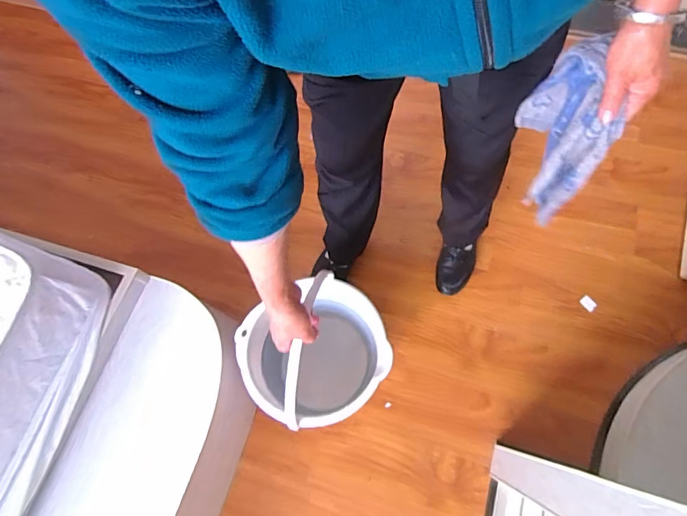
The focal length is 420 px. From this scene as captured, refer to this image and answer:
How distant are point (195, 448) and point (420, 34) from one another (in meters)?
0.769

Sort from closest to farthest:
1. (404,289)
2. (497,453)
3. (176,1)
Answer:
1. (176,1)
2. (497,453)
3. (404,289)

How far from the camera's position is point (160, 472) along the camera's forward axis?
0.769m

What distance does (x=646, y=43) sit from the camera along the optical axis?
38.7cm

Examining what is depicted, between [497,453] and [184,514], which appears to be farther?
[497,453]

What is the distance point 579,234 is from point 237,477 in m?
1.037

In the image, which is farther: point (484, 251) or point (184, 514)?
point (484, 251)

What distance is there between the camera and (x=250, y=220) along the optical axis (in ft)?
1.292

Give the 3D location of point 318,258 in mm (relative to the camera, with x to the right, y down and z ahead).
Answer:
(-64, -1, 1105)

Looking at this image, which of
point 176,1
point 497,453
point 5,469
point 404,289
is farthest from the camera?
point 404,289

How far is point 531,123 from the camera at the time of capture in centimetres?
58.9

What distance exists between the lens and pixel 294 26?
0.690ft

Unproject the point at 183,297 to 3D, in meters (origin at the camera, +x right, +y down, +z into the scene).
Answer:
(-0.326, 0.079, 0.881)

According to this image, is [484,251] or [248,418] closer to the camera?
[248,418]

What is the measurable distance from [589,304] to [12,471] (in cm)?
121.3

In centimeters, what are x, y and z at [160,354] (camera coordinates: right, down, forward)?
(-35.6, 18.5, 84.8)

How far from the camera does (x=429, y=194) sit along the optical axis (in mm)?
1128

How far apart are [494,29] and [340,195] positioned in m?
0.616

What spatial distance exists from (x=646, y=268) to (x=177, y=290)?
1.147 m

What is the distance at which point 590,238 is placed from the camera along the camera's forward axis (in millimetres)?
1092

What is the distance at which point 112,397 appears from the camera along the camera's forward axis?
0.821 meters

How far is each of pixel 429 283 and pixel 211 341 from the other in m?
0.546

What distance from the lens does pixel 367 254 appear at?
108.0 cm
